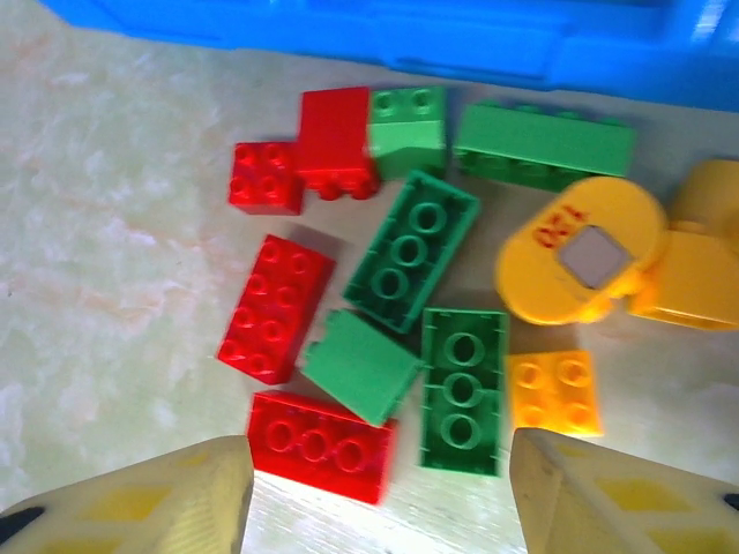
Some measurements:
Placing cropped thumbnails of the green brick at 367,372 and the curved yellow-orange plastic brick at 537,287 side by side in their original left-to-right order, which would be at the left end, the curved yellow-orange plastic brick at 537,287 or the green brick at 367,372?
(a) the green brick
(b) the curved yellow-orange plastic brick
a
Would it be false to say the curved yellow-orange plastic brick at 537,287 is to the right of the green brick at 367,372 from the camera's view?
(a) no
(b) yes
a
Moving the square yellow-orange brick at 550,383 which way, left or right, would make it less off-centre in the picture?
(a) left
(b) right
a
Compared with the left side of the image, does the right side show more or less of the square yellow-orange brick at 550,383?
(a) less
(b) more
b
